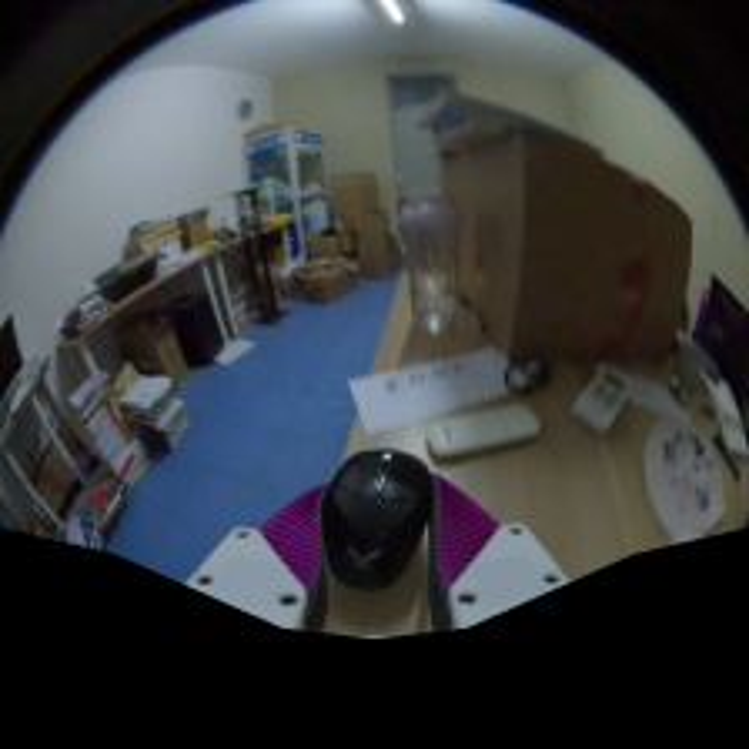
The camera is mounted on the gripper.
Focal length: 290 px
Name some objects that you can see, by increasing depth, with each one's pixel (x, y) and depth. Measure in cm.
1. wooden desk: [583, 496]; 20.2 cm
2. white remote control: [456, 436]; 26.8 cm
3. white remote control: [600, 402]; 27.4 cm
4. small black round object: [523, 376]; 34.3 cm
5. white paper sign: [406, 396]; 34.4 cm
6. stack of papers: [142, 396]; 107.6 cm
7. large cardboard box: [152, 342]; 141.3 cm
8. stack of papers: [165, 265]; 142.6 cm
9. large cardboard box: [319, 282]; 245.7 cm
10. large cardboard box: [352, 195]; 264.5 cm
11. large cardboard box: [329, 245]; 285.5 cm
12. large cardboard box: [379, 255]; 292.3 cm

